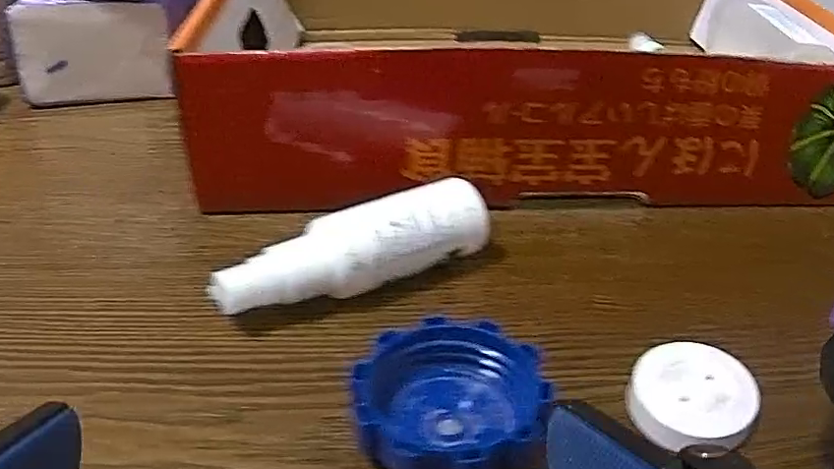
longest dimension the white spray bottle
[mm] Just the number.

102

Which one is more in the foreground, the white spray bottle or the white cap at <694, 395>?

white cap

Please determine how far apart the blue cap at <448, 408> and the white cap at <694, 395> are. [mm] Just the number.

74

